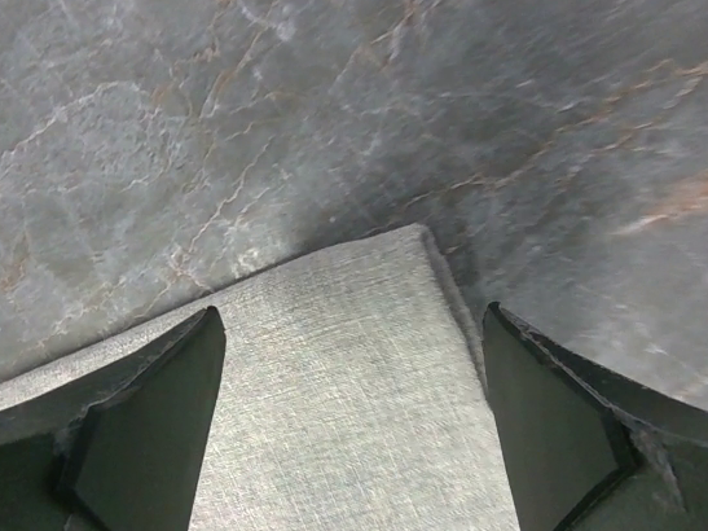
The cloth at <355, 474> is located 7 cm from the end effector's fingertips.
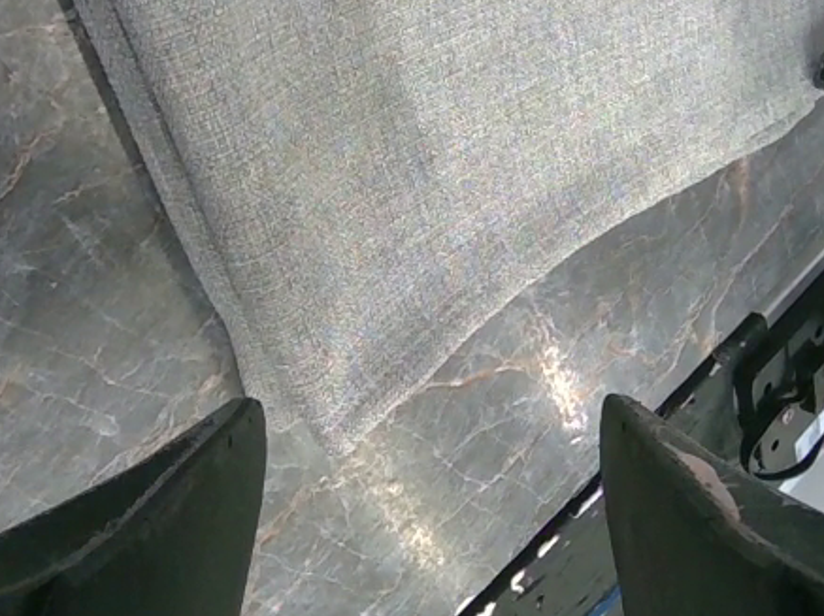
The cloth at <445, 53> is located 10 cm from the end effector's fingertips.
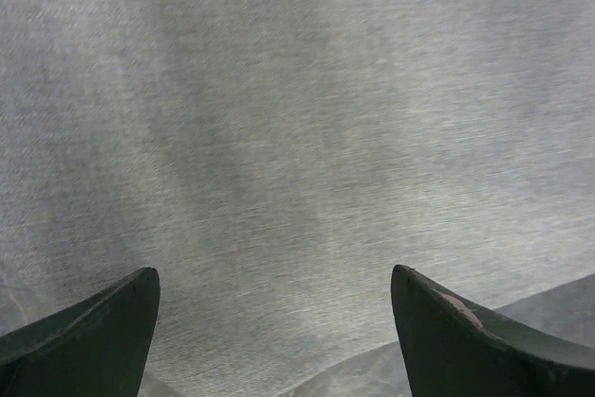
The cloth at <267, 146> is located 6 cm from the end effector's fingertips.
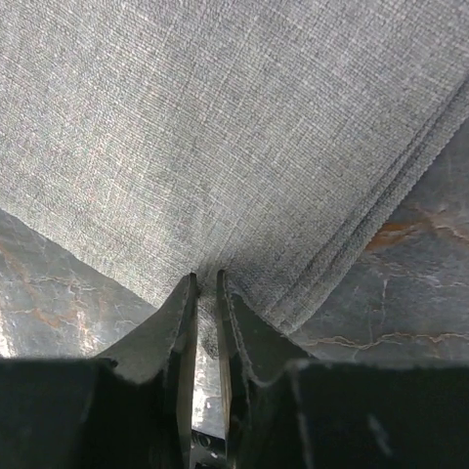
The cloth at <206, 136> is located 5 cm from the end effector's fingertips.
